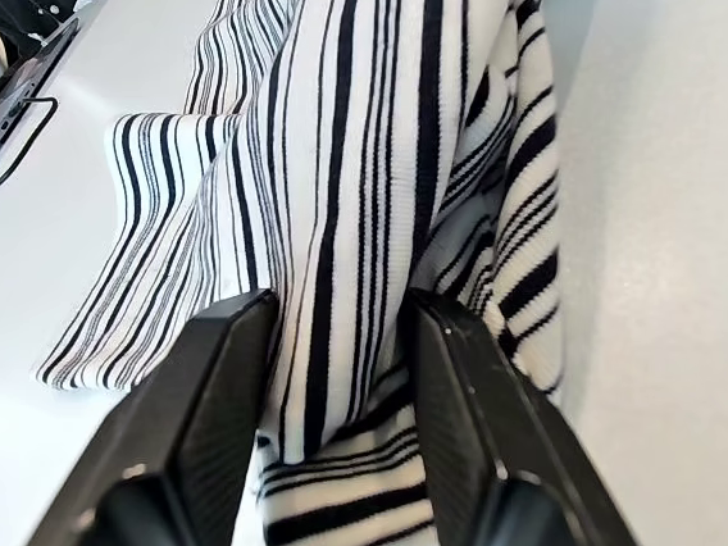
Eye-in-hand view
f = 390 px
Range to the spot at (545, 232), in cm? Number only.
9.7
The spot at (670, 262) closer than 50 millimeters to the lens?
nope
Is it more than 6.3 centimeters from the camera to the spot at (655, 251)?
yep
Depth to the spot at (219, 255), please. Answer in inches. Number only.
5.2
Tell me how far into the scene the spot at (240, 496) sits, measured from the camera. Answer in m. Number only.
0.070
